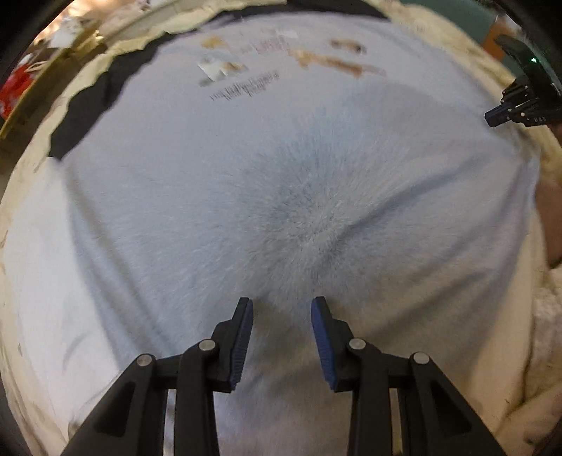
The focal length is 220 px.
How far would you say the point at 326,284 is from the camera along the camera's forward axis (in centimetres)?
13.0

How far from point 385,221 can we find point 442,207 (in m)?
0.06

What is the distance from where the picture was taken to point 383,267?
12.9cm

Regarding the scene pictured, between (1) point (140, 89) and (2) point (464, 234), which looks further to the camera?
(1) point (140, 89)

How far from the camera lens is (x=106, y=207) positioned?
0.16 m

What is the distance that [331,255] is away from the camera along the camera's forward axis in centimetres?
13.4

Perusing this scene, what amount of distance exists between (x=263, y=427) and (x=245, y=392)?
0.105 ft

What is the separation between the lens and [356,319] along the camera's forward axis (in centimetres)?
12.2

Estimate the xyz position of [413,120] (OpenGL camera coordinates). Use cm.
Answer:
(13.0, 12.3, -16.1)

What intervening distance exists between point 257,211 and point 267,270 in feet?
0.13

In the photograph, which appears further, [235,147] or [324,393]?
[235,147]

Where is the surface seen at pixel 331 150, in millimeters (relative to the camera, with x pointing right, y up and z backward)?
(38, 73, -154)

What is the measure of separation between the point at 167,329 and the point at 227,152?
146 mm

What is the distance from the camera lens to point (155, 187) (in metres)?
0.16

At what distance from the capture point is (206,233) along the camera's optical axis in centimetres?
14.5

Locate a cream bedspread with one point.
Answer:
[520,350]

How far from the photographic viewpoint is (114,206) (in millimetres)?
162

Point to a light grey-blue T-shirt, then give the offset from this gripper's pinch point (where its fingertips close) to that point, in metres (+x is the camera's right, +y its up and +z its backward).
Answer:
(281, 175), offset (0.000, 0.084, -0.021)

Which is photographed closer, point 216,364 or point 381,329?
point 216,364
